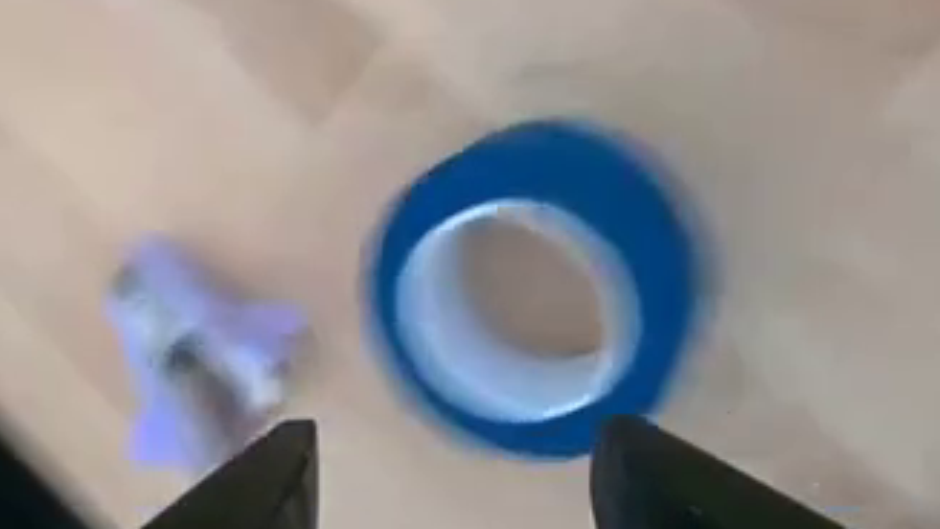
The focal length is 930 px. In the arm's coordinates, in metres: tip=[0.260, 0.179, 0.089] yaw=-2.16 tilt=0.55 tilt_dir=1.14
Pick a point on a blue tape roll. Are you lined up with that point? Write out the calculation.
Blue tape roll: at (553, 173)
Where the gripper would land: (625, 260)
Gap right in the image ~ -0.014 m
Gap up in the image ~ 0.012 m
Image right, in the arm's axes = (cos(yaw), sin(yaw)) = (cos(-2.16), sin(-2.16)) = (-0.556, -0.831)
Image up, in the arm's axes = (-sin(yaw), cos(yaw)) = (0.831, -0.556)
Move = gap right * image right + gap up * image up = -0.014 * (-0.556, -0.831) + 0.012 * (0.831, -0.556) = (0.018, 0.005) m
New position = tip + move = (0.260, 0.179) + (0.018, 0.005) = (0.278, 0.184) m
Distance to move = sqrt(0.018**2 + 0.005**2) = 0.019 m
Lined up (within 0.02 m)? 0.019 < 0.02, so yes
